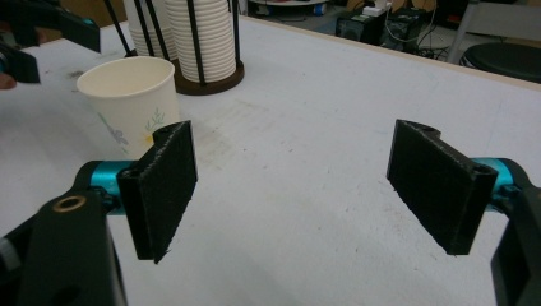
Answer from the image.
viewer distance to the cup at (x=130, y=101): 197 millimeters.
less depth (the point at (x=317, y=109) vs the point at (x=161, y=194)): The point at (x=161, y=194).
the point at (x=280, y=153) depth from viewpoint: 263 millimeters.
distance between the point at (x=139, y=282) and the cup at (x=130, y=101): 122 millimeters.
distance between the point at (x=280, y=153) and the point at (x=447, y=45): 2119 millimeters.
